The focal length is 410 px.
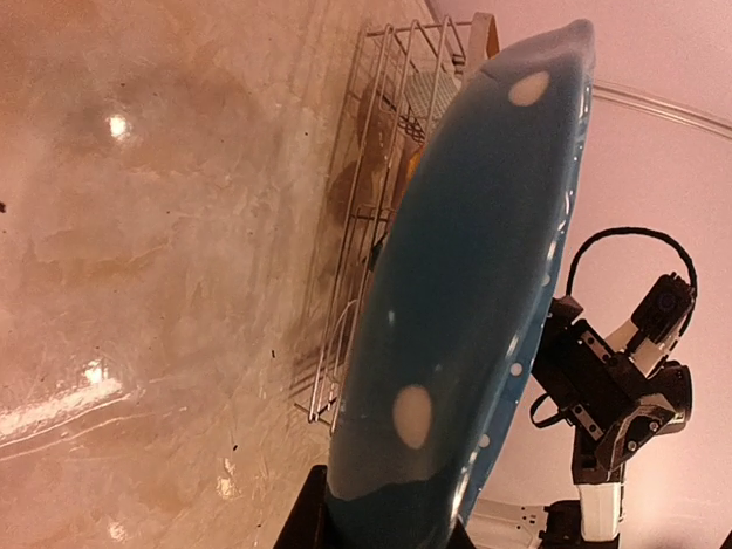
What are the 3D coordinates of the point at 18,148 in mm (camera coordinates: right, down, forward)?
(-125, -46, 107)

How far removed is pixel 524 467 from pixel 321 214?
29.03 inches

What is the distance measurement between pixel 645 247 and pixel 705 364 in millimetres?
277

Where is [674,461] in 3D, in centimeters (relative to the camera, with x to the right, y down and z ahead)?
(65.0, 39.4, 63.9)

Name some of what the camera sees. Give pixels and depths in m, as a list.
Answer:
- plate [470, 299]: 0.055 m

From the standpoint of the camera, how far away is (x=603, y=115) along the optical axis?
65.6 centimetres

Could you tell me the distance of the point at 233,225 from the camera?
244mm

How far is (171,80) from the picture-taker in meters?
0.17

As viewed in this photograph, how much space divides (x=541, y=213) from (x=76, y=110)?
0.544ft

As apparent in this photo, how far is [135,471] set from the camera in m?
0.20

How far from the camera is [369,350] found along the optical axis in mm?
62

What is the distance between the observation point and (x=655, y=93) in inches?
22.40

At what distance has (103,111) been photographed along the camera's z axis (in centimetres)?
13.8

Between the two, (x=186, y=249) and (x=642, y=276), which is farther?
(x=642, y=276)

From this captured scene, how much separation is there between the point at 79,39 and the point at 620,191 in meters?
0.80

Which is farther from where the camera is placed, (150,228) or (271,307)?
(271,307)

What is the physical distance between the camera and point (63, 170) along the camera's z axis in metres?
0.13

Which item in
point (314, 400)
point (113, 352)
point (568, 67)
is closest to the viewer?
point (568, 67)
